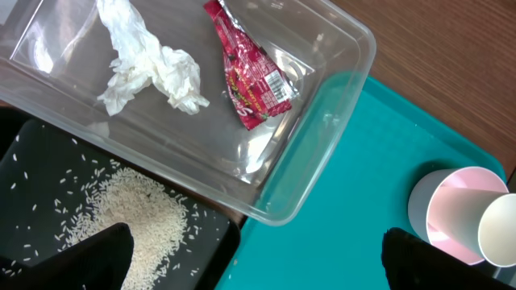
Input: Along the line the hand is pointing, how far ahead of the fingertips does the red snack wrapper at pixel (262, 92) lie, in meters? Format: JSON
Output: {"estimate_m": 0.209}
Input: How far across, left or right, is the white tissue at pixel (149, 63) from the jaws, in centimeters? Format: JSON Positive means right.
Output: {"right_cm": -9.9}
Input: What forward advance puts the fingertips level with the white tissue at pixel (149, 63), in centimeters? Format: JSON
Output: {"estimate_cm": 17.6}
